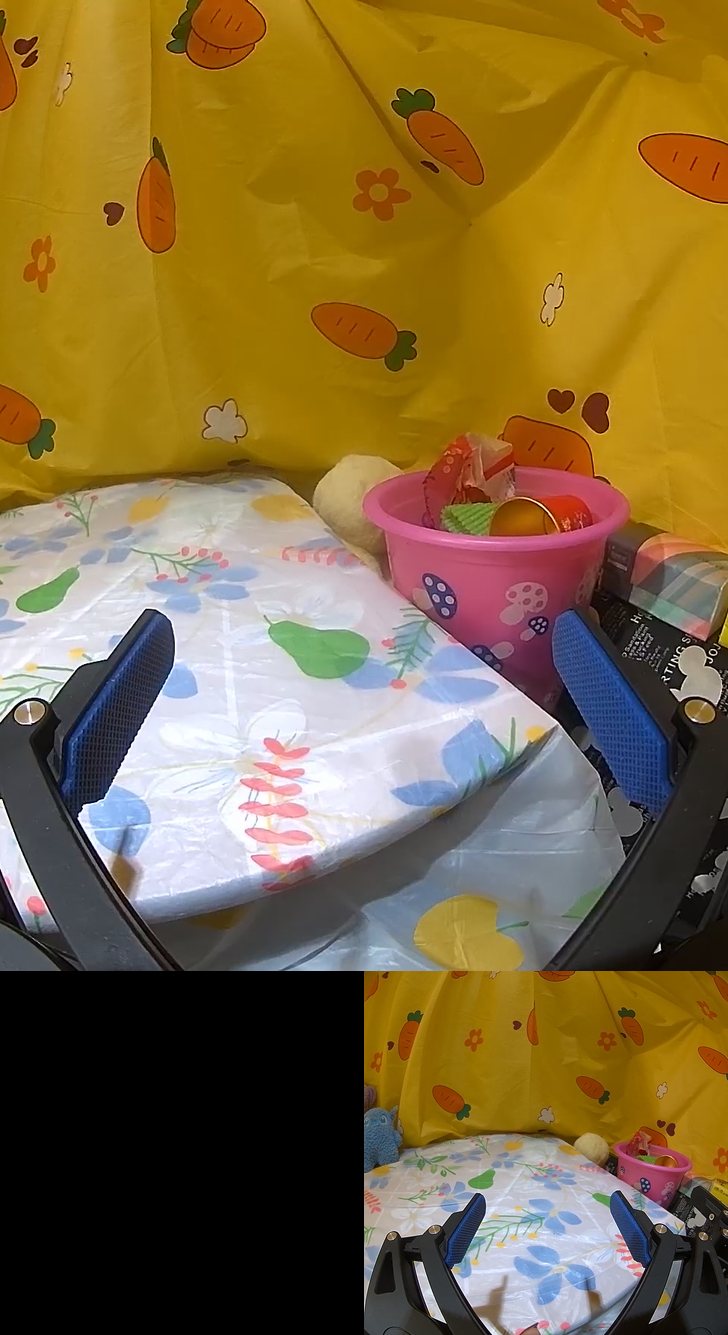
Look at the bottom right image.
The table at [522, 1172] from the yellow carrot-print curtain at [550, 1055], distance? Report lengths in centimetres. 43.2 cm
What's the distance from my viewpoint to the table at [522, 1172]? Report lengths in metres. 0.423 m
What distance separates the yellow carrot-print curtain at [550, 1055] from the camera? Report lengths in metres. 0.551 m
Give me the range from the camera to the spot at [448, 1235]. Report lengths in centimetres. 6.7 cm
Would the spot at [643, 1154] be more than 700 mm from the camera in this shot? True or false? false
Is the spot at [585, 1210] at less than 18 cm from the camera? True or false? false
